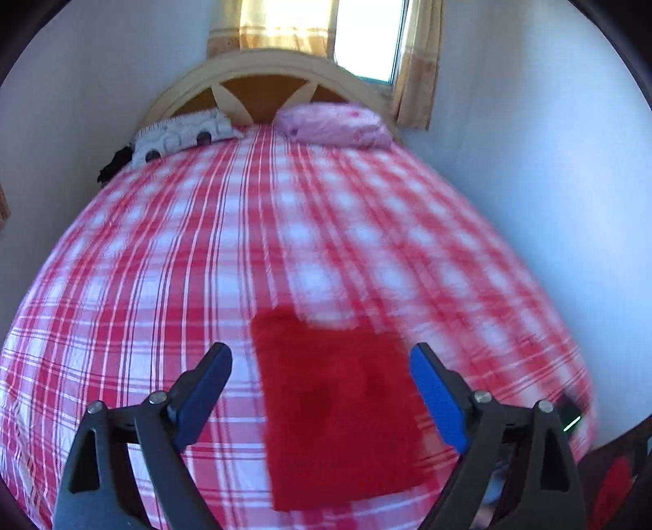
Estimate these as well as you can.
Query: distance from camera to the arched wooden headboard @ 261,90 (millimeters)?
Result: 1068
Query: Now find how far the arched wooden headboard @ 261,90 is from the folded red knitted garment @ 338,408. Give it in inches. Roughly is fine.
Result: 58
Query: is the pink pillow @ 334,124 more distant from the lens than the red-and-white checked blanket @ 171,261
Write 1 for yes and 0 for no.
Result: 1
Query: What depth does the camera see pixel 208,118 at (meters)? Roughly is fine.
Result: 0.87
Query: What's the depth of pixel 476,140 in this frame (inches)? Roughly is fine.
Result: 46
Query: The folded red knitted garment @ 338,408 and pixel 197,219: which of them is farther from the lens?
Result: pixel 197,219
